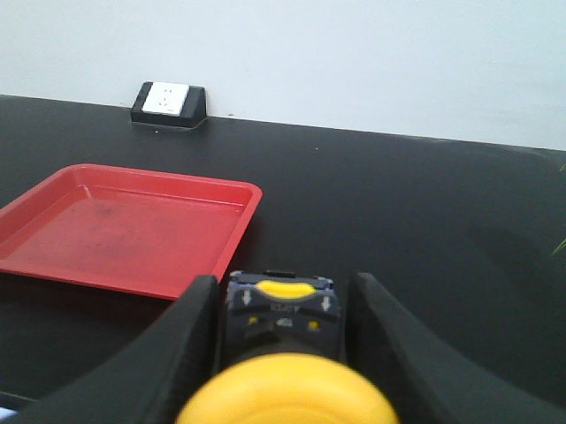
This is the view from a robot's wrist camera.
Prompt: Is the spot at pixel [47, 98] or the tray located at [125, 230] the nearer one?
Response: the tray located at [125, 230]

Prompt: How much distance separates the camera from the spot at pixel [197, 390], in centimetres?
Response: Estimated at 7 centimetres.

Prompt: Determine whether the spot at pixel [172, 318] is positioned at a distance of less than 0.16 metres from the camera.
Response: Yep

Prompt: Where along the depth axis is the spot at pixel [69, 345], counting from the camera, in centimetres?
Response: Approximately 44 centimetres.

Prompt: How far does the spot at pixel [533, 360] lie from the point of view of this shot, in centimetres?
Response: The camera is 44 centimetres from the spot at pixel [533, 360].

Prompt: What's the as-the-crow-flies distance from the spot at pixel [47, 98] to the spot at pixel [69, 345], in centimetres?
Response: It's about 87 centimetres.

